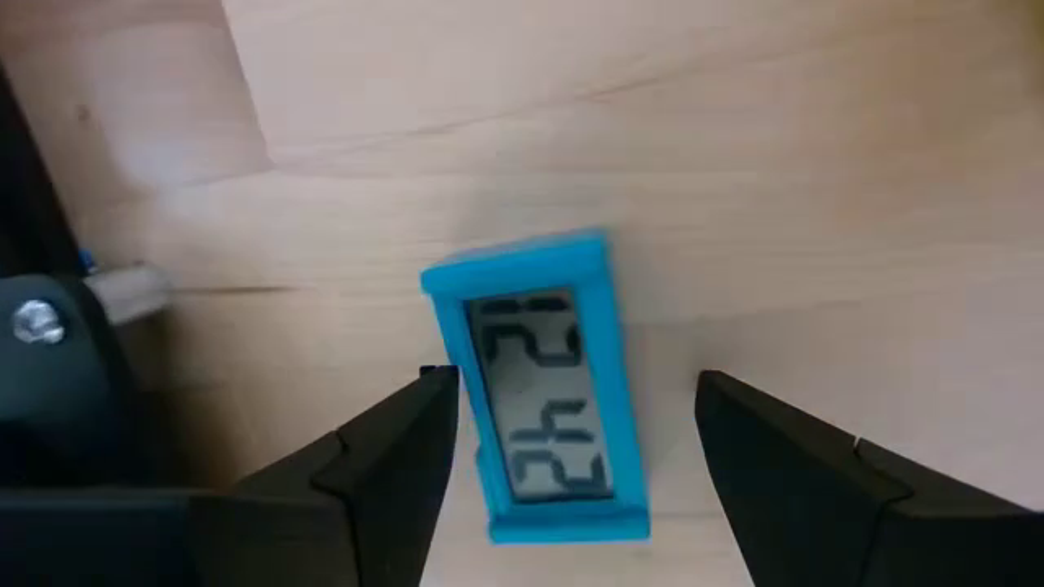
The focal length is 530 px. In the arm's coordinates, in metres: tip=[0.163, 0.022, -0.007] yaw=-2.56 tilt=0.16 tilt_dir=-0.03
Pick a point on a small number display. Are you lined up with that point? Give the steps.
Small number display: at (547, 410)
Going straight down, the gripper lands at: (576, 387)
Error right in the image ≈ -0.006 m
Error up in the image ≈ -0.006 m
Image right, in the arm's axes = (cos(yaw), sin(yaw)) = (cos(-2.56), sin(-2.56)) = (-0.836, -0.549)
Image up, in the arm's axes = (-sin(yaw), cos(yaw)) = (0.549, -0.836)
Move = error right × image right + error up × image up = -0.006 × (-0.836, -0.549) + (-0.006) × (0.549, -0.836) = (0.002, 0.008) m
Target = tip + move = (0.163, 0.022) + (0.002, 0.008) = (0.165, 0.030) m
Distance to move = √(0.002² + 0.008²) = 0.008 m
Lined up (within 0.02 m)? 0.008 < 0.02, so yes
